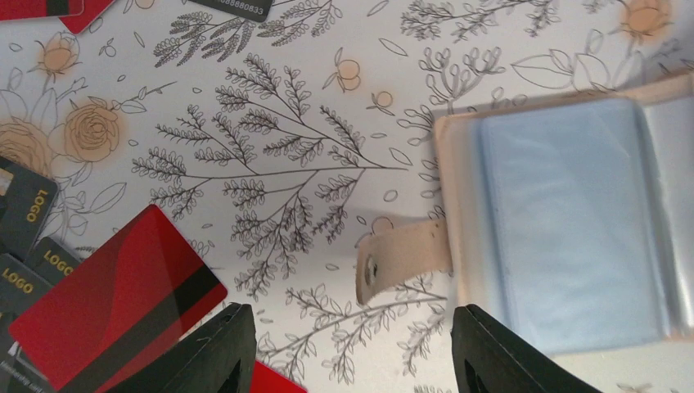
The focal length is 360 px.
If someone slid the black card at (x=27, y=190) over to the glossy red VIP card at (x=114, y=315), would it travel up or down in the frame?
=> Down
right or left: the glossy red VIP card at (x=114, y=315) position relative to gripper in the photo?
=> Left
Should a helper move the black card at (x=27, y=190) left or right, as seen here, to put it in line with the gripper?
=> Right
